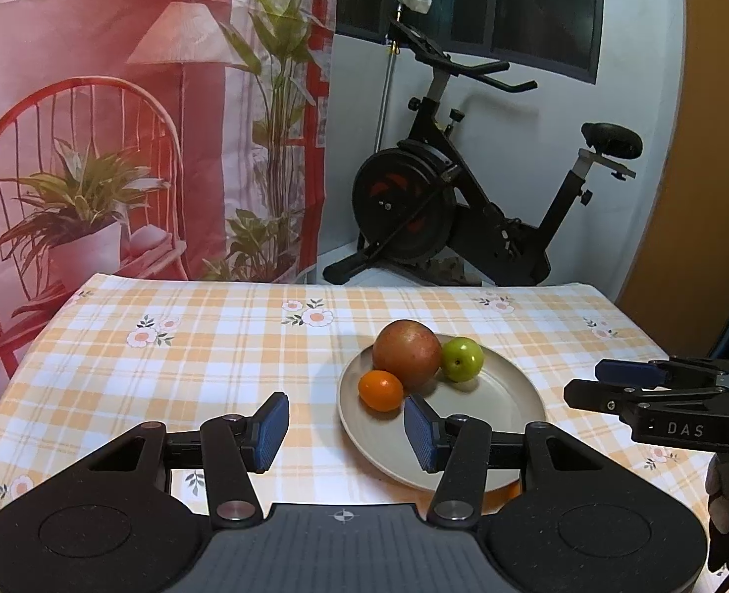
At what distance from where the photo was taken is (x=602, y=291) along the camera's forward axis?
130.0 centimetres

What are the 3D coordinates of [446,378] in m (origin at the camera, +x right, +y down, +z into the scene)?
(0.086, 0.084, 0.370)

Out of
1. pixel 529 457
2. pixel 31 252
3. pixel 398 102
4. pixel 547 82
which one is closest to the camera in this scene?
pixel 529 457

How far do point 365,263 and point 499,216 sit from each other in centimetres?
68.2

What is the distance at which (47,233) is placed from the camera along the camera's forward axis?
0.393 m

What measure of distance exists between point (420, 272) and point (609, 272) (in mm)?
818

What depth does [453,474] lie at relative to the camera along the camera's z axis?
0.072 meters

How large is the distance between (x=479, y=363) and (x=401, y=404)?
88 millimetres

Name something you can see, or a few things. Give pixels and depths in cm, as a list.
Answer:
- exercise bike (451, 211): 131.6 cm
- small orange (381, 389): 31.3 cm
- green apple (462, 358): 34.8 cm
- beige plate (511, 399): 34.6 cm
- checked tablecloth (179, 355): 35.8 cm
- large red-brown apple (407, 352): 33.0 cm

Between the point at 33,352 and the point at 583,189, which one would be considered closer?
the point at 33,352

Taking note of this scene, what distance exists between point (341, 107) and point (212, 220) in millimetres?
949

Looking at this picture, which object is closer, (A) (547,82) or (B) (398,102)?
(A) (547,82)

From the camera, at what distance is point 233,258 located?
825 millimetres

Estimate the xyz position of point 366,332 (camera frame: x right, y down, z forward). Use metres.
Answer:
(0.002, 0.042, 0.432)

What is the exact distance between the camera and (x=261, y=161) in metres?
0.798

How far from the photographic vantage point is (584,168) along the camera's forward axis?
38.28 inches

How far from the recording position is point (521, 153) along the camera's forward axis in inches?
51.68

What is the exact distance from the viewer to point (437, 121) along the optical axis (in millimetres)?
1258
